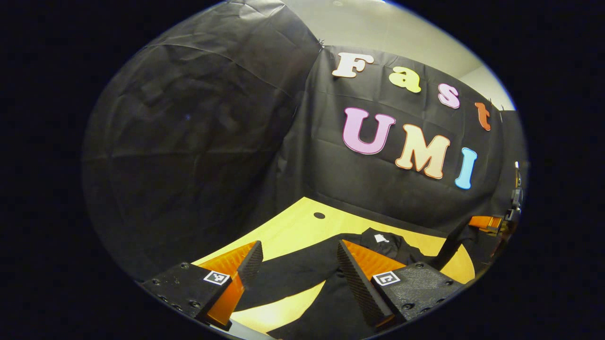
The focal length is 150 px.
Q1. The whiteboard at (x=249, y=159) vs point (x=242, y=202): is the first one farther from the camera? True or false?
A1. Not in view.

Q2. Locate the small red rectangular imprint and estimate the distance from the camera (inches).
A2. No small red rectangular imprint in view.

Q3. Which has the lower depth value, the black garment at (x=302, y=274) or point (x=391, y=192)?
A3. black garment at (x=302, y=274)

